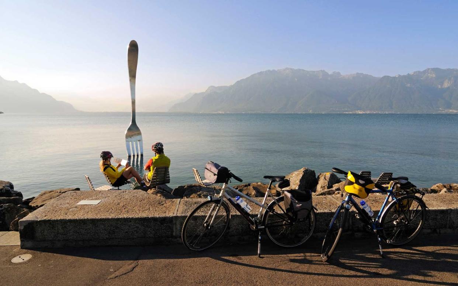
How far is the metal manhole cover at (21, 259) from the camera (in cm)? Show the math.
Opposite edges: (11, 261), (32, 256)
Physical span ≈ 28.6 cm
Apparent span = √((32 - 11)² + (261 - 256)²) = 22 px
Focal length ≈ 310 px
Depth = focal length · physical span / apparent span = 310 · 28.6 / 22 = 403.0 cm
